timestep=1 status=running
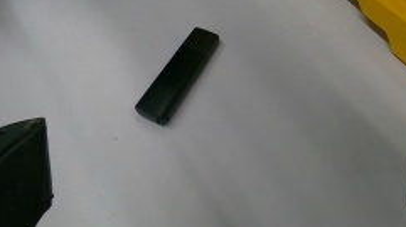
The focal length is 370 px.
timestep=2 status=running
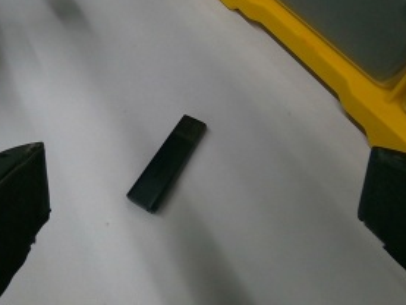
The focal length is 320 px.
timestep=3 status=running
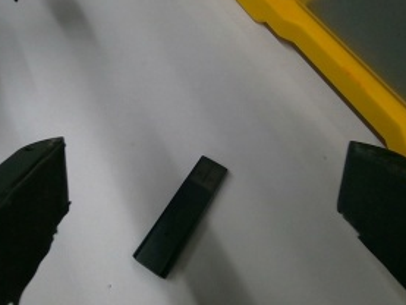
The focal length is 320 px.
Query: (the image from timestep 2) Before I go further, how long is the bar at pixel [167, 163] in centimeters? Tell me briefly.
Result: It's about 6.2 centimetres long.
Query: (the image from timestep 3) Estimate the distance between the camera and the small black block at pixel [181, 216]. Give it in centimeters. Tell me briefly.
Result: It's about 15.4 centimetres away.
